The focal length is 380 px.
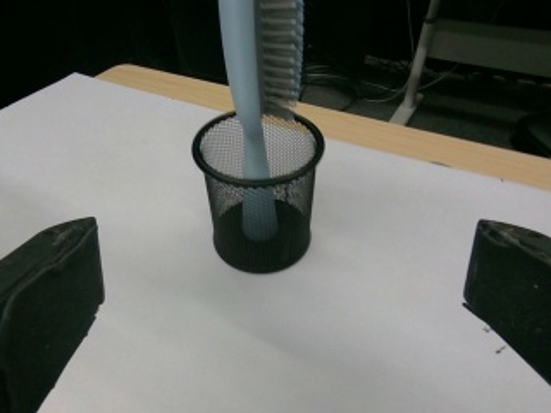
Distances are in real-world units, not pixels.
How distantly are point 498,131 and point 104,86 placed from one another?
1583 mm

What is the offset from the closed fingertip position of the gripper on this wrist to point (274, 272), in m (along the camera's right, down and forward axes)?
(-0.002, 0.046, 0.183)

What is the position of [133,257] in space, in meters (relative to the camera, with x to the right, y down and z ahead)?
(-0.119, 0.043, 0.306)

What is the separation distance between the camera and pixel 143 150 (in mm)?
415

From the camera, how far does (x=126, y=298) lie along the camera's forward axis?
0.277 metres

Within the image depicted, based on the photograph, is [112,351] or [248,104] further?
[112,351]

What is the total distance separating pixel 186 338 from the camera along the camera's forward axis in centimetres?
25.5

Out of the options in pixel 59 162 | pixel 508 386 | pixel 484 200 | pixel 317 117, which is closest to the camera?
pixel 508 386

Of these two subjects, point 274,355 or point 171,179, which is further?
point 171,179

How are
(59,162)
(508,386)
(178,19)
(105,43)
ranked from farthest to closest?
(178,19), (105,43), (59,162), (508,386)

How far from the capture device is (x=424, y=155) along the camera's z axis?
443mm

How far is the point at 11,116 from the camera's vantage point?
0.471 metres

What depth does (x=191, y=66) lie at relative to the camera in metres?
1.730

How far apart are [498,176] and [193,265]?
13.15 inches

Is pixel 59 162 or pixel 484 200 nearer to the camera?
pixel 484 200

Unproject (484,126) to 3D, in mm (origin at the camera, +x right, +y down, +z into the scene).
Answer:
(872, -335, 1625)

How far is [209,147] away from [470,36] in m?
1.513

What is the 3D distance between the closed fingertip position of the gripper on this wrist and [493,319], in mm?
58

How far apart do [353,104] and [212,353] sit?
167.6cm

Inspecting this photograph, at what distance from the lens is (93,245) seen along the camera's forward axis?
0.252 feet

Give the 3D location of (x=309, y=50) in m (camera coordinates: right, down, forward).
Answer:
(0.178, -0.843, 2.037)

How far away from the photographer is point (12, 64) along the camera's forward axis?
1.059m

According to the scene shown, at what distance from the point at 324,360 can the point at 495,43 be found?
5.135 feet

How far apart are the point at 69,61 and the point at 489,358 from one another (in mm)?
1460

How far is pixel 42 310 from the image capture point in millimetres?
60

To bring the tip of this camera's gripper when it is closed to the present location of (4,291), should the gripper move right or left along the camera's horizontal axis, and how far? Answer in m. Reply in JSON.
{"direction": "left", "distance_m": 0.042}

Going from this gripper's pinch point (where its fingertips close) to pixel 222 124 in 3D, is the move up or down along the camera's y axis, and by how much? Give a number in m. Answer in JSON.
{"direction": "up", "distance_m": 0.068}
